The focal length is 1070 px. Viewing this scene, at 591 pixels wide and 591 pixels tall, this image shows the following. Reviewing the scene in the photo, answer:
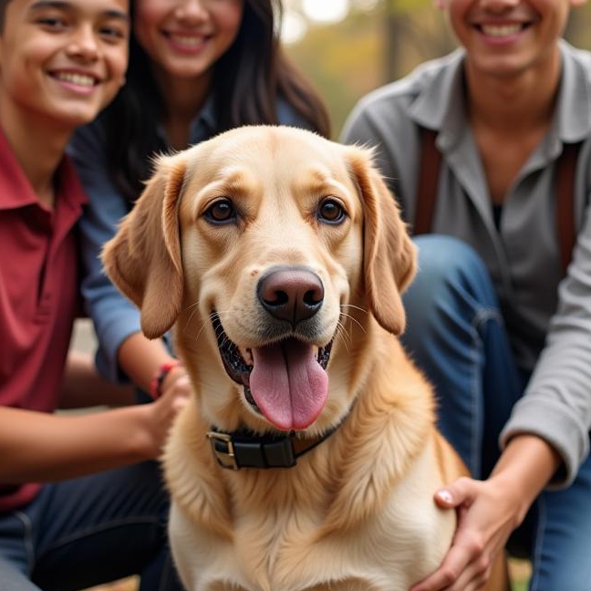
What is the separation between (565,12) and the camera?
3257 mm

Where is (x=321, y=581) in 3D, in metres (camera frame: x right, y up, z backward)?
(0.05, -0.60, -2.26)

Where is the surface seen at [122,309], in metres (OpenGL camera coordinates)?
(-0.49, -0.04, -3.01)

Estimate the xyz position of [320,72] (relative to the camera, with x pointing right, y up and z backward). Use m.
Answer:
(0.75, 6.65, -31.81)

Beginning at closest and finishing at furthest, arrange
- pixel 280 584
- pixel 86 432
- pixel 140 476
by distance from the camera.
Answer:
pixel 280 584 < pixel 86 432 < pixel 140 476

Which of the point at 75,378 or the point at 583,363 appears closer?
the point at 583,363

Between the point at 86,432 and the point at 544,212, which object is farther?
the point at 544,212

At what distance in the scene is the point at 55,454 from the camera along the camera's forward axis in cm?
268

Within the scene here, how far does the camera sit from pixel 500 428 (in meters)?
3.14

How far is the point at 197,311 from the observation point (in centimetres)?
246

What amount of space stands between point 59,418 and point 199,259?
660 mm

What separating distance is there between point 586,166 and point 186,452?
5.02 feet

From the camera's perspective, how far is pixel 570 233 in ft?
10.5

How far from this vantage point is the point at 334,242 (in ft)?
7.72

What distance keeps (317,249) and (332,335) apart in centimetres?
19

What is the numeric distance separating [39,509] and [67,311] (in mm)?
567

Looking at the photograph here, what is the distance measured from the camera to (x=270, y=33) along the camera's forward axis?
352 cm

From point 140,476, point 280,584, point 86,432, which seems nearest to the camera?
point 280,584

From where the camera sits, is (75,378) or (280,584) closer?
(280,584)

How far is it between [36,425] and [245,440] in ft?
1.95

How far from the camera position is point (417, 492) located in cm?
236

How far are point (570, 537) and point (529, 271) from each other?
0.82 meters

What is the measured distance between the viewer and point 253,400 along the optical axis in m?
2.25
